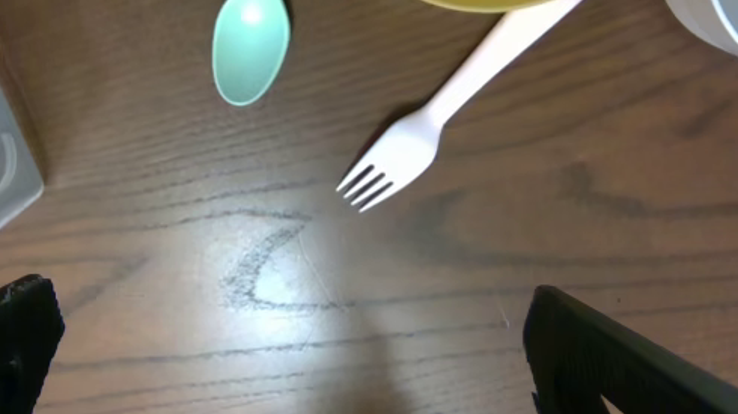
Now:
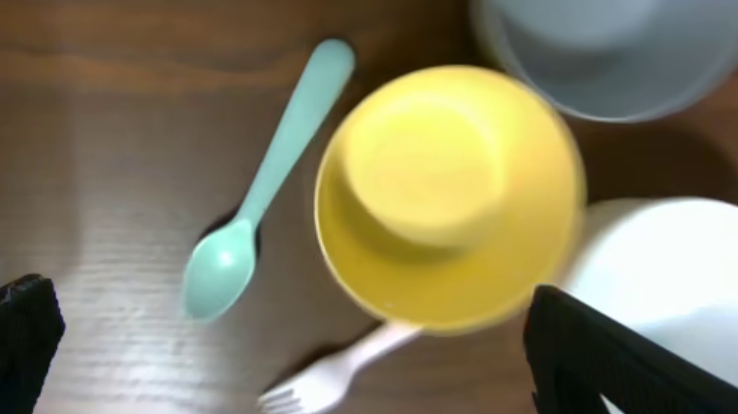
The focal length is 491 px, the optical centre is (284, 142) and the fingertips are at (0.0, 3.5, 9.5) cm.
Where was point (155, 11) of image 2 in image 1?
out of view
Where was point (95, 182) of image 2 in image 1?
out of view
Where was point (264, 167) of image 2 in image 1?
out of view
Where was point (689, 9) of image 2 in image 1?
out of view
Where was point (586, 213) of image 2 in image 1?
out of view
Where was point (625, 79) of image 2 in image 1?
out of view
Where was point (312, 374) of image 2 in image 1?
[390, 139]
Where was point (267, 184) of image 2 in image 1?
out of view
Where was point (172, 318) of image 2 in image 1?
[215, 120]
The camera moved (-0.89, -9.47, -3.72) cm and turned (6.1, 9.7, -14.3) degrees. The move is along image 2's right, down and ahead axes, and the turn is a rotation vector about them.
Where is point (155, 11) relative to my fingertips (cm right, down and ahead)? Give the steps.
Match in image 1: out of view, so can't triangulate
Depth ~ 24.0 cm
Right of the camera = (x - centre x) * depth / focal length = (155 - 284) * 24.0 / 491 = -6.3 cm
Down from the camera = (y - centre y) * depth / focal length = (11 - 142) * 24.0 / 491 = -6.4 cm
From the fingertips = (right, down, depth) - fingertips = (-6.3, -6.4, 24.0) - (0.0, 3.5, 9.5) = (-6.3, -9.9, 14.5) cm
Would closing now pinch that exact spot? no
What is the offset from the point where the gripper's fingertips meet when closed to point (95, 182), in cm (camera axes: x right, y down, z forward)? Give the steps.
Match in image 1: out of view, so can't triangulate
Depth ~ 25.0 cm
Right of the camera = (x - centre x) * depth / focal length = (95 - 284) * 25.0 / 491 = -9.6 cm
Down from the camera = (y - centre y) * depth / focal length = (182 - 142) * 25.0 / 491 = 2.0 cm
From the fingertips = (right, down, depth) - fingertips = (-9.6, 2.0, 25.0) - (0.0, 3.5, 9.5) = (-9.6, -1.5, 15.5) cm
Would closing now pinch that exact spot? no
